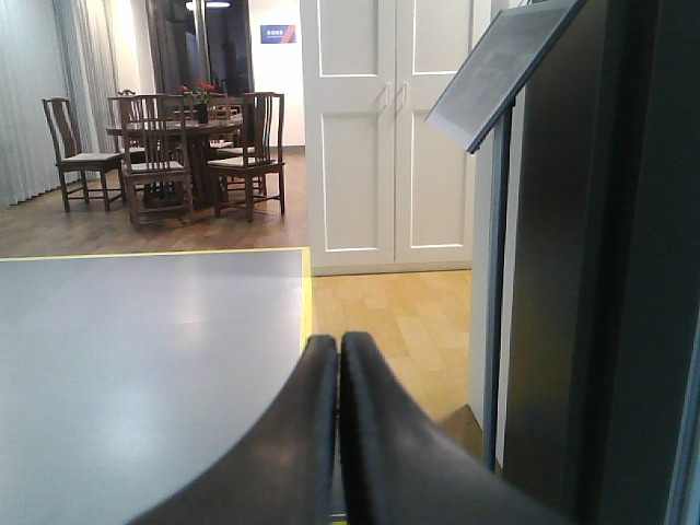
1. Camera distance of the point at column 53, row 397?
Approx. 191.7 cm.
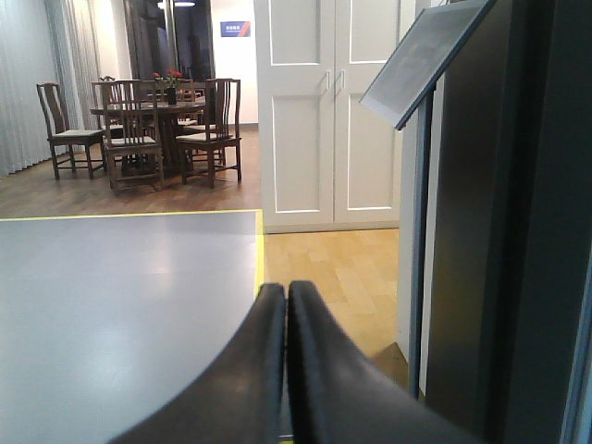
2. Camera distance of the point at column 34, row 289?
Approx. 238.3 cm.
